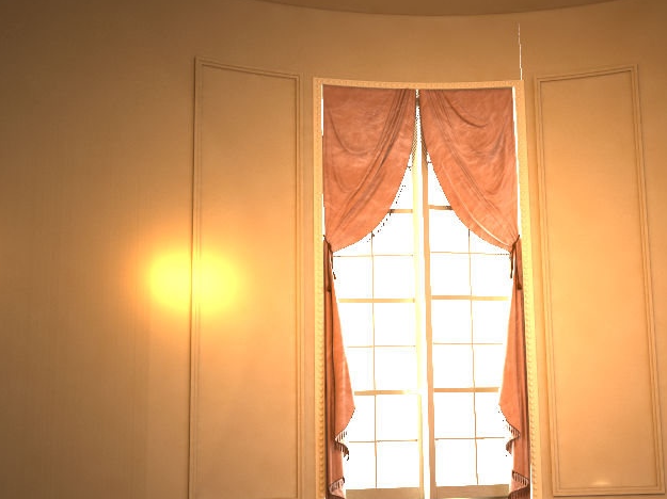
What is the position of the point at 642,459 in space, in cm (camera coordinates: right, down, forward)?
(192, 130, 564)

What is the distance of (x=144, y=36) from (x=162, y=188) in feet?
3.14

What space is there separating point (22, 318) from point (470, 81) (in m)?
3.22

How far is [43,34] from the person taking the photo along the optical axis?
18.9 ft

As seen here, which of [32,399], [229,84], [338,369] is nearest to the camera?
[32,399]

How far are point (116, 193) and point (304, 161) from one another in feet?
3.99

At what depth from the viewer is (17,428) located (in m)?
5.22

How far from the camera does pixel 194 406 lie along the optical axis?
574 cm

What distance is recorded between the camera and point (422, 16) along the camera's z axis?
6.64 metres

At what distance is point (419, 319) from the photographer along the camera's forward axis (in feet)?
20.8

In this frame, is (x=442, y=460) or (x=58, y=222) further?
(x=442, y=460)

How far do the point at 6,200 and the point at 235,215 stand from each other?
133 centimetres

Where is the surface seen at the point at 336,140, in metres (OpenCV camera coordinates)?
(0.03, -0.72, 6.40)

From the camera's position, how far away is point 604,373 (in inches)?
230

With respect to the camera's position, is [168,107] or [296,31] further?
[296,31]

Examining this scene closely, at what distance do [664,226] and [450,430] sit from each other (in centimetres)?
191

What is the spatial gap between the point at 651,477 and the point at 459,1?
3374 mm

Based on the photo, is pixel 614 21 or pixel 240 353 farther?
pixel 614 21

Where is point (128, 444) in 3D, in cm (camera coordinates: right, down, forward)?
(-116, 112, 554)

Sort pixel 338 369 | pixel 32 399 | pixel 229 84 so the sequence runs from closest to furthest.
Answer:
pixel 32 399
pixel 338 369
pixel 229 84

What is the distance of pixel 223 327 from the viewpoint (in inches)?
234

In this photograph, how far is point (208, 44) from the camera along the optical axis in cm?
631

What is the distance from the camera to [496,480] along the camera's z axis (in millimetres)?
6063
